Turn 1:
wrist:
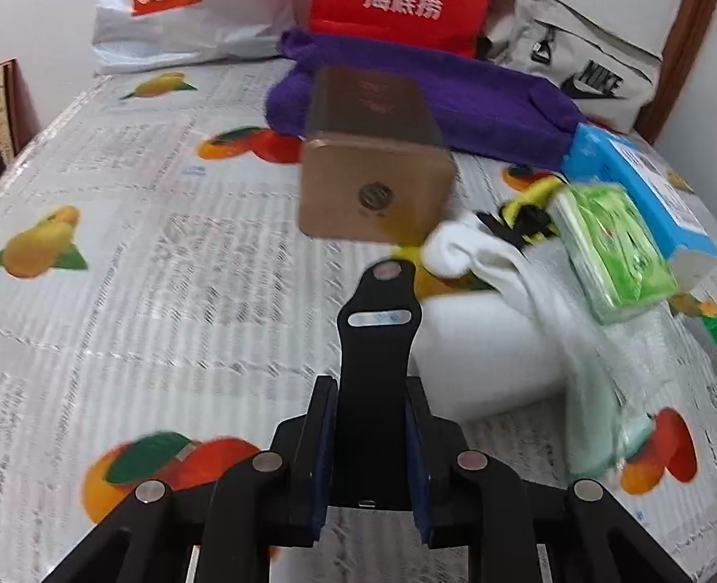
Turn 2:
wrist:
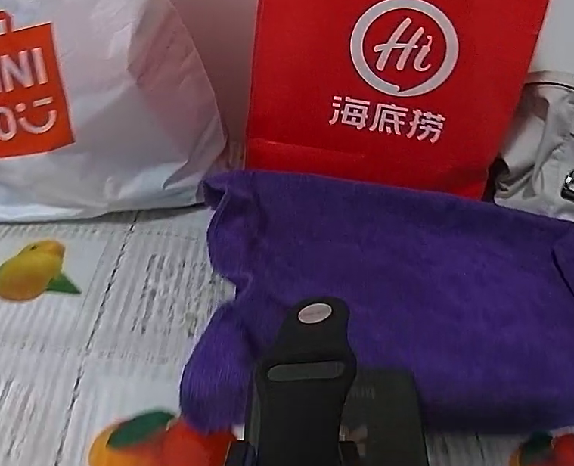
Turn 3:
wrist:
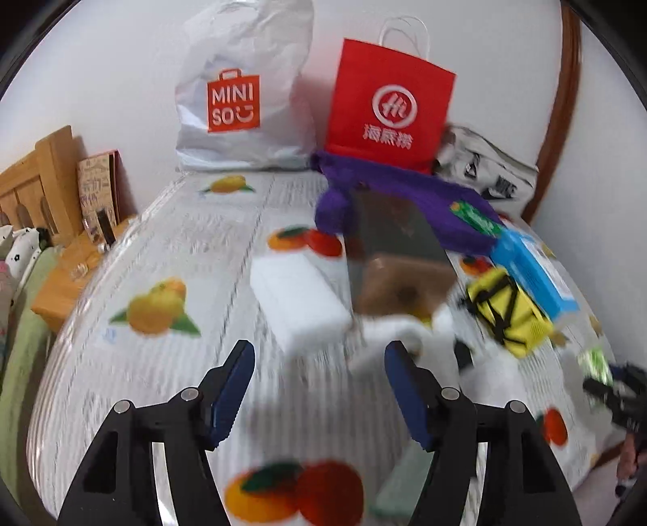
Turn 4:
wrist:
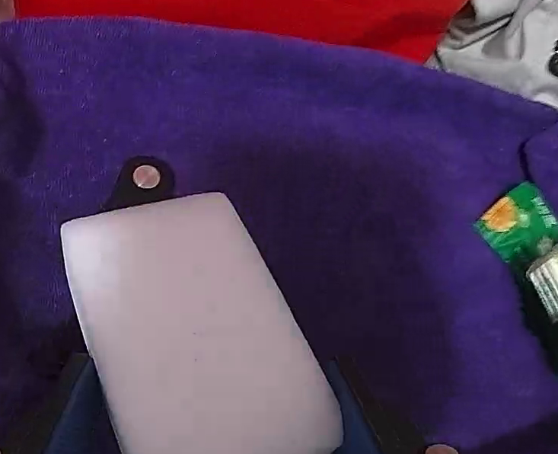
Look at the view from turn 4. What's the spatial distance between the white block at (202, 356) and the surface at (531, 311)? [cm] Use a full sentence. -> The estimated distance from the surface at (531, 311) to the white block at (202, 356) is 20.2 centimeters.
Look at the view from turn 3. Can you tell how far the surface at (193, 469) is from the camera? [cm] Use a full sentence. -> Looking through the camera, the surface at (193, 469) is about 4.3 centimeters away.
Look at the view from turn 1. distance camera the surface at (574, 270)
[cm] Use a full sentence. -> The surface at (574, 270) is at a depth of 18.0 centimeters.
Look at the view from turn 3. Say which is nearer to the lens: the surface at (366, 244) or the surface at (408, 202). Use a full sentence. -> Comparing the surface at (366, 244) and the surface at (408, 202), the smaller distance from the camera belongs to the surface at (366, 244).
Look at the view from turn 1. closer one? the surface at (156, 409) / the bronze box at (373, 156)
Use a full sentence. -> For the surface at (156, 409) versus the bronze box at (373, 156), closer to the camera is the surface at (156, 409).
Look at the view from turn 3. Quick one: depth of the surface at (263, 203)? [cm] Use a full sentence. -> From the lens, the surface at (263, 203) is about 31.9 centimeters away.
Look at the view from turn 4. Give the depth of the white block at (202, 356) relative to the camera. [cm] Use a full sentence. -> The camera is separated from the white block at (202, 356) by 11.0 centimeters.
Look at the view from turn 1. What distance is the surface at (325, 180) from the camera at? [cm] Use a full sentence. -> The camera sees the surface at (325, 180) at a depth of 19.3 centimeters.
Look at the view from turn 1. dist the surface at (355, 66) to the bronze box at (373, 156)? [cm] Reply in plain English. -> Straight-line distance, the surface at (355, 66) to the bronze box at (373, 156): 28.9 centimeters.
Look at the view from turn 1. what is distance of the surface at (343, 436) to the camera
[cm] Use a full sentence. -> The surface at (343, 436) sits 10.0 centimeters from the camera.
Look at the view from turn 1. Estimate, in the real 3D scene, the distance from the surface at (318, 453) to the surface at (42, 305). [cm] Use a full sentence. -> The direct distance between the surface at (318, 453) and the surface at (42, 305) works out to 18.1 centimeters.
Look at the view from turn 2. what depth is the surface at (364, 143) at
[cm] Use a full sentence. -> The range from the camera to the surface at (364, 143) is 39.1 centimeters.
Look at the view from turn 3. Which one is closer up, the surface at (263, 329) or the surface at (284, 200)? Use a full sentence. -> Of the surface at (263, 329) and the surface at (284, 200), nearest the camera position is the surface at (263, 329).
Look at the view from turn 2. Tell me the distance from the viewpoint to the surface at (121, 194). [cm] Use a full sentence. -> The surface at (121, 194) sits 33.4 centimeters from the camera.
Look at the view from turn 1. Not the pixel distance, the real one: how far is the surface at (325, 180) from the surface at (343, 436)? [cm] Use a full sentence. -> Between the surface at (325, 180) and the surface at (343, 436), the distance is 13.5 centimeters.
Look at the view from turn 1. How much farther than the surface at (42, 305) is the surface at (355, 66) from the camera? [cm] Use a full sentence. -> Compared with the surface at (42, 305), the surface at (355, 66) is farther from the lens by 24.1 centimeters.
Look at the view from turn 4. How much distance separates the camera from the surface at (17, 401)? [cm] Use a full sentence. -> Looking through the camera, the surface at (17, 401) is about 9.8 centimeters away.
